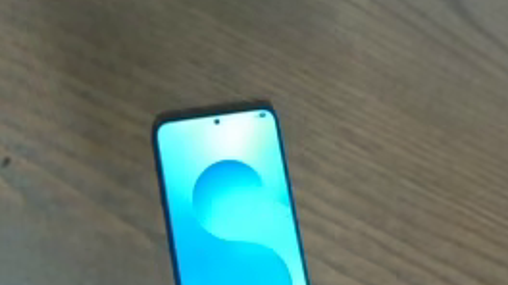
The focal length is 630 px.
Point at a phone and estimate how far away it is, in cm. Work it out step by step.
Position in the image: (224, 178)
Edge pixels: (172, 264), (301, 243)
Size in the image = √((301 - 172)² + (264 - 243)²) = 131 px
Physical size ≈ 7.5 cm
Distance = focal length × physical size / size in the image = 630 × 7.5 / 131 = 36.1 cm
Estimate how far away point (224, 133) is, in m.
0.360
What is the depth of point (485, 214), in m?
0.430
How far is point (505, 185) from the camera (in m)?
0.441
